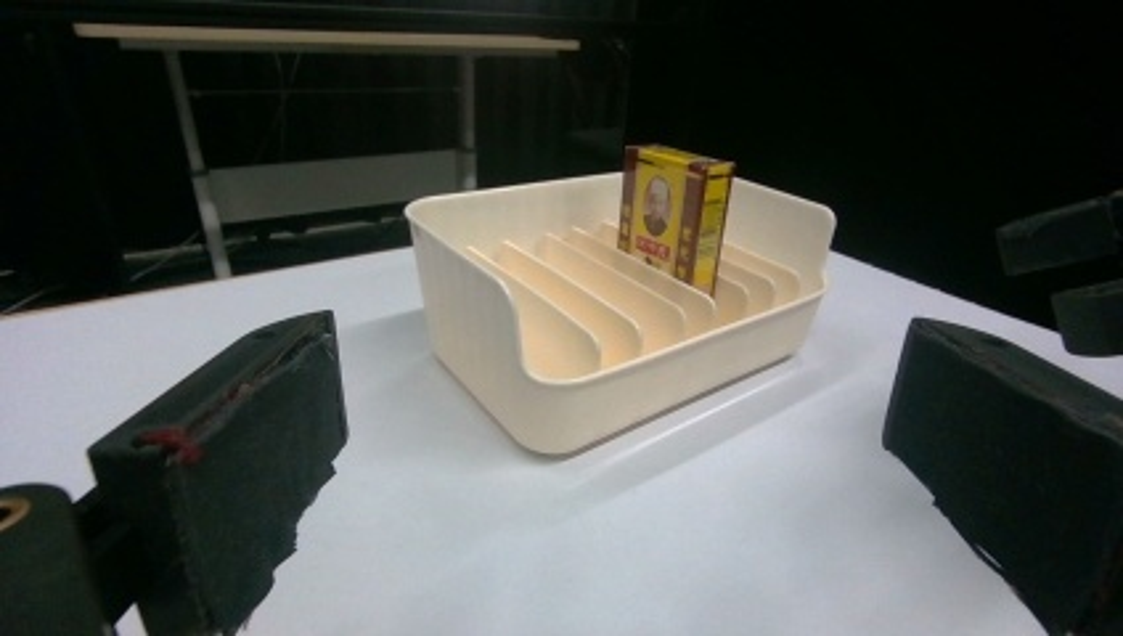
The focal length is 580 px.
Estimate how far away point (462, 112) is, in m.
1.765
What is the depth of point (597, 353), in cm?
25.6
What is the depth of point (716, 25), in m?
1.109
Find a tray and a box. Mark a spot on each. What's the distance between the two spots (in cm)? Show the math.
Tray: at (597, 398), depth ≈ 26.0 cm
Box: at (676, 210), depth ≈ 30.3 cm
Gap across the image ≈ 10.3 cm
Depth gap = 30.3 − 26.0 = 4.3 cm
Distance = √(gap across the image² + depth gap²) = √(10.3² + 4.3²) = 11.2 cm
